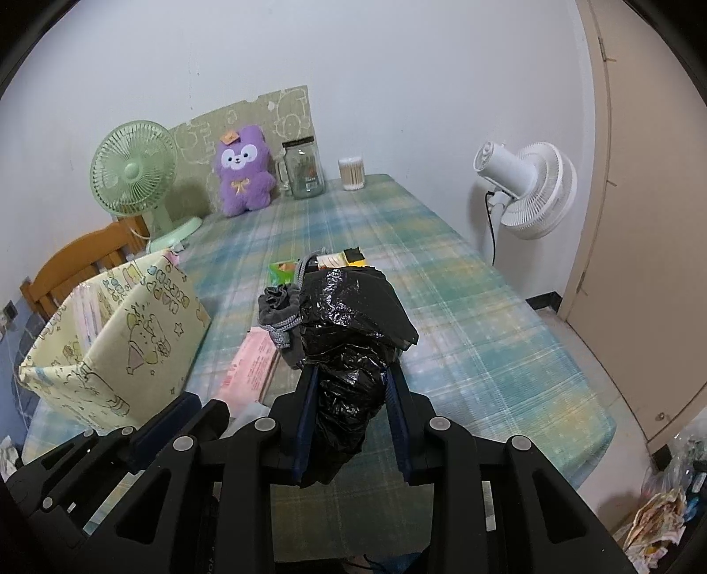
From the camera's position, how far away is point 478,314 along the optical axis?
0.232 m

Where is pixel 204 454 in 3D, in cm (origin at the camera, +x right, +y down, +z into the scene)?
(-4.5, 4.6, 6.6)

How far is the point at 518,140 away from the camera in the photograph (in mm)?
639

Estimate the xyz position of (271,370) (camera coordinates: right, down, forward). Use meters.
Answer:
(-0.067, 0.055, 0.215)

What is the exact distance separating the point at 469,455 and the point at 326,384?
6.7cm

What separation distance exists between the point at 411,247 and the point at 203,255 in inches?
14.19

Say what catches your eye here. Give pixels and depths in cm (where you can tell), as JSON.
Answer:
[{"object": "crumpled black plastic bag", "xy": [354, 318], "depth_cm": 11.5}, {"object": "box", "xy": [115, 340]}]

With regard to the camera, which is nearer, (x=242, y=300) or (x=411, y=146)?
(x=242, y=300)

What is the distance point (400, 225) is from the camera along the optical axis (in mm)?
396

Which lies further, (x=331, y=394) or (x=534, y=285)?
(x=534, y=285)

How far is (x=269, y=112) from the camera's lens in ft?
1.772

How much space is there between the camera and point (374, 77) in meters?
0.514

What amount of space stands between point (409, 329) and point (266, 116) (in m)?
0.692

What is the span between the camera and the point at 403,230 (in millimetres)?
383

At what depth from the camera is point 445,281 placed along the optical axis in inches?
10.92

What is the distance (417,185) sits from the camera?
0.720 meters

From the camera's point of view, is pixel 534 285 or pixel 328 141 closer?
pixel 328 141

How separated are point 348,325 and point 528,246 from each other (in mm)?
1105
